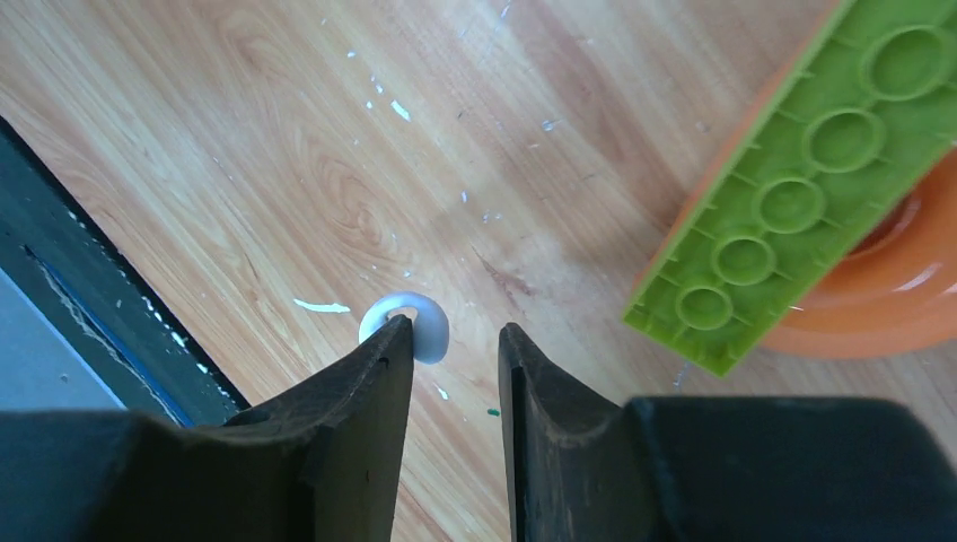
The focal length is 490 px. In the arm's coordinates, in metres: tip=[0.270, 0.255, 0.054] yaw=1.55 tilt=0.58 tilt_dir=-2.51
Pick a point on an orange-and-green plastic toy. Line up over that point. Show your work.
Orange-and-green plastic toy: at (822, 202)
Spot straight below the gripper: (500, 272)
Gap right in the picture ~ 0.086 m
Gap up in the picture ~ 0.047 m
Picture right, in the arm's axes = (cos(yaw), sin(yaw)) = (cos(1.55), sin(1.55)) = (0.021, 1.000)
Picture up, in the arm's axes = (-sin(yaw), cos(yaw)) = (-1.000, 0.021)
Move = gap right * picture right + gap up * picture up = 0.086 * (0.021, 1.000) + 0.047 * (-1.000, 0.021) = (-0.045, 0.087) m
Goal = tip + move = (0.270, 0.255) + (-0.045, 0.087) = (0.225, 0.342) m
Distance to move = sqrt((-0.045)**2 + 0.087**2) = 0.098 m
Already lined up (within 0.02 m)? 0.098 >= 0.02, so no
